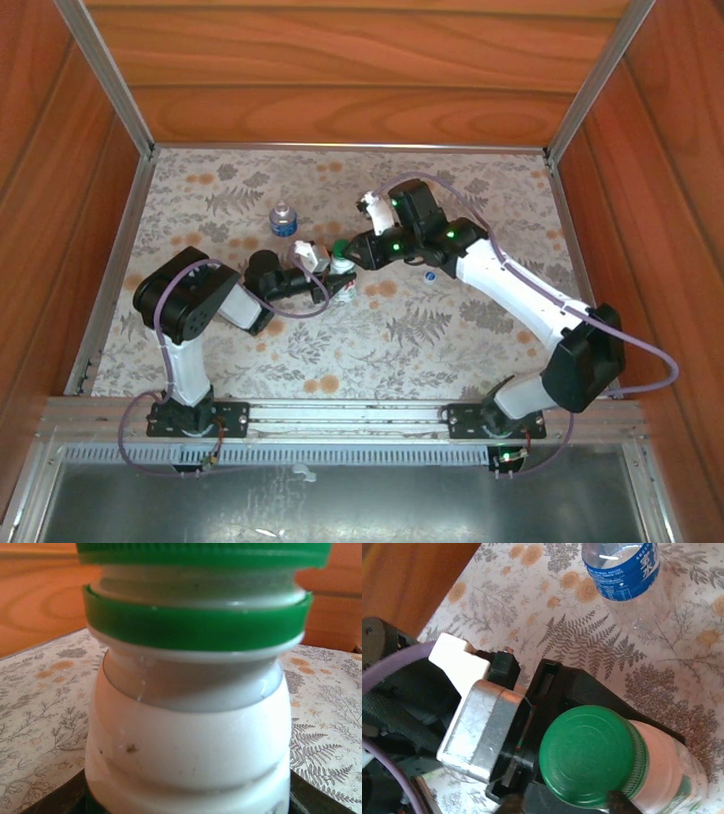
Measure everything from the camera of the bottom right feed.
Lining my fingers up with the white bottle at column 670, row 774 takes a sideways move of 4.8 cm to the right.
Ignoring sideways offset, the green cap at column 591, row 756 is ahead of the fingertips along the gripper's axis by 1.3 cm.
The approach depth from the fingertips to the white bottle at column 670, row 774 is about 2.8 cm.
